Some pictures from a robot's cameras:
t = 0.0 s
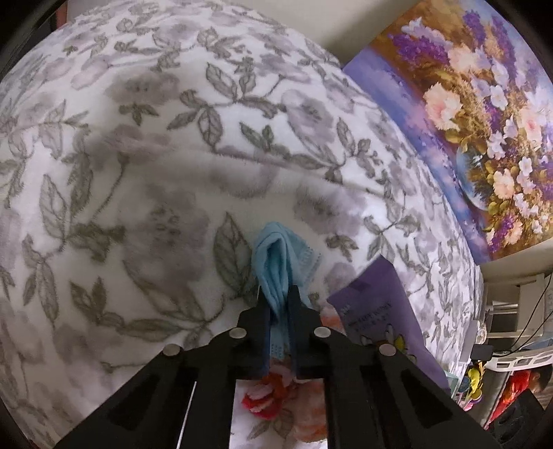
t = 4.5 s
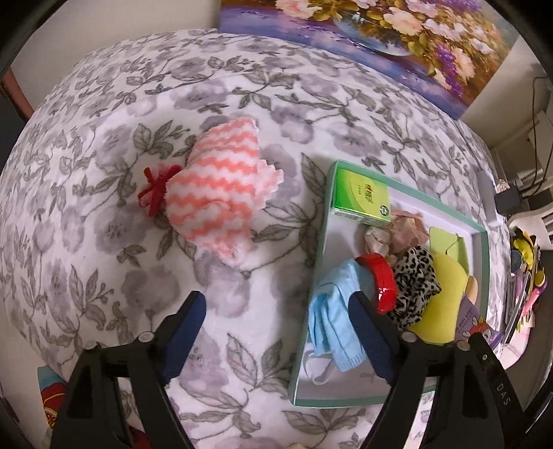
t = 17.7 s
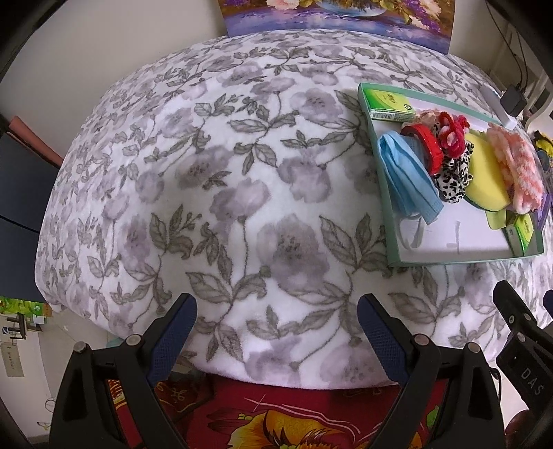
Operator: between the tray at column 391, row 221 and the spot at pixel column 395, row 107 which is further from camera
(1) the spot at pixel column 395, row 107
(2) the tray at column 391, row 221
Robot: 1
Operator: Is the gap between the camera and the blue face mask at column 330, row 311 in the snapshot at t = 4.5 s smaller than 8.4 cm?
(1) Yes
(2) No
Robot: 2
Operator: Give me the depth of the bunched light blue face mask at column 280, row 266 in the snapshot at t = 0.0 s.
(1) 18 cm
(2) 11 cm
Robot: 2
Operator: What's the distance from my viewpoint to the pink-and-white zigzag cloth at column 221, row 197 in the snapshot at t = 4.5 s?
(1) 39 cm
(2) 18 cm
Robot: 2
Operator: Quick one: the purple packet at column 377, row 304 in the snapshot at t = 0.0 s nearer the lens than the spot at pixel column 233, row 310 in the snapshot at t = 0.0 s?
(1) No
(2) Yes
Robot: 2
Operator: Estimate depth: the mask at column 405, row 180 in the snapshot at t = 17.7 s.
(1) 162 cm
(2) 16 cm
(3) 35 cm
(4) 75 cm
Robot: 2
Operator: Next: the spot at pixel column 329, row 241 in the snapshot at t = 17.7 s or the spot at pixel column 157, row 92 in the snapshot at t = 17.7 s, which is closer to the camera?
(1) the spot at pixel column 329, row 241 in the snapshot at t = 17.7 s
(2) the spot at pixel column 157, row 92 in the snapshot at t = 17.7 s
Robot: 1
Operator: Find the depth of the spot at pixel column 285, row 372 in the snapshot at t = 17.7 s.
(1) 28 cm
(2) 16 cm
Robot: 2
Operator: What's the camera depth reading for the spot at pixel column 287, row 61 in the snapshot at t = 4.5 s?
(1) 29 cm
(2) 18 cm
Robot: 1
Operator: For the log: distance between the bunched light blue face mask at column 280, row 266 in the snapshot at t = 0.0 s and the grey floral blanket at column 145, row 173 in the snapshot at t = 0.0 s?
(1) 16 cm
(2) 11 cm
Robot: 2
